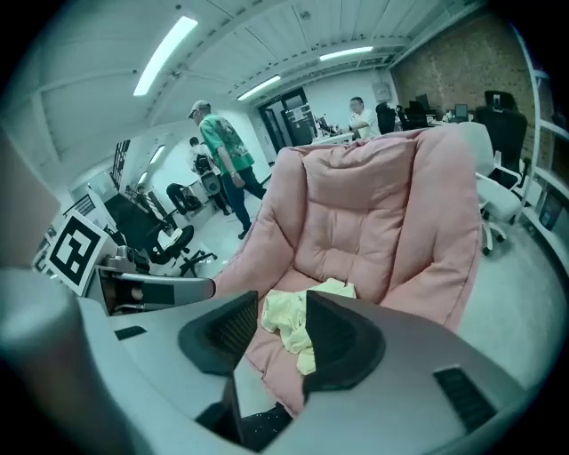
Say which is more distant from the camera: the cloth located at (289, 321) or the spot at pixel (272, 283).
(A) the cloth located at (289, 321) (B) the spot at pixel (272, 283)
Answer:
(B) the spot at pixel (272, 283)
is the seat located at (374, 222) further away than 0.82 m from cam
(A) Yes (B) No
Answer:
(B) No
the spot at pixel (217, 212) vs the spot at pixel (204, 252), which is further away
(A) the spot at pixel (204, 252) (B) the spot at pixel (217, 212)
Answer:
(B) the spot at pixel (217, 212)
